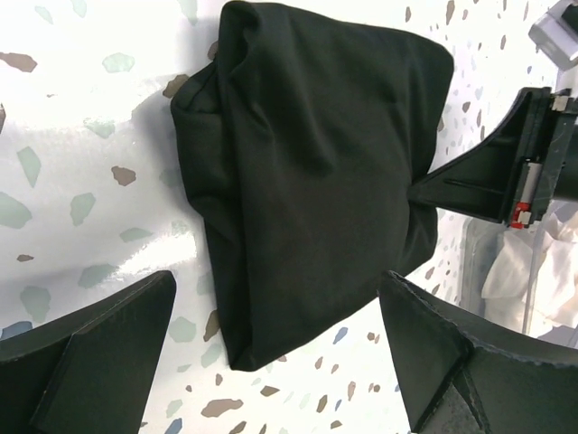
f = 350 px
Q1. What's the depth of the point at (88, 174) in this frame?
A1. 15.3 cm.

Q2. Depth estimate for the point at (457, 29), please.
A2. 34.4 cm.

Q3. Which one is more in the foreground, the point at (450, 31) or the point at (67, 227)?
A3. The point at (67, 227).

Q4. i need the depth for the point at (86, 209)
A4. 15.5 cm.

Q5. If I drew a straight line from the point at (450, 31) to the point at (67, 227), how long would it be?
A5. 36.0 cm.

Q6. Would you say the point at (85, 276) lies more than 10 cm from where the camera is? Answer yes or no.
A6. Yes.

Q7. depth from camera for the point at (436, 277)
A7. 40.4 cm.

